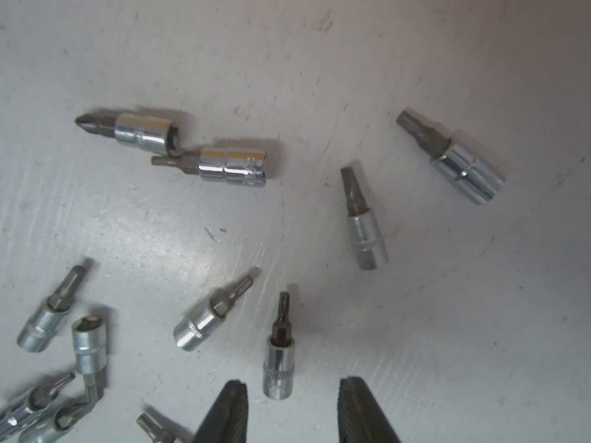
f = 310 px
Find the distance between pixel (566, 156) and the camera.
Somewhere near 0.120 meters.
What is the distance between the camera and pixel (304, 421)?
I'd estimate 0.132 meters.
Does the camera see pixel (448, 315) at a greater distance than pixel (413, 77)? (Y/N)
Y
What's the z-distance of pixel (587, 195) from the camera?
Looks like 0.124 meters.
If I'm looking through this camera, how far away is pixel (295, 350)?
Roughly 0.124 meters from the viewpoint.
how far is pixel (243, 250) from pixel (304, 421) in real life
Roughly 0.072 meters.
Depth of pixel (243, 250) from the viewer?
I'd estimate 0.113 meters.
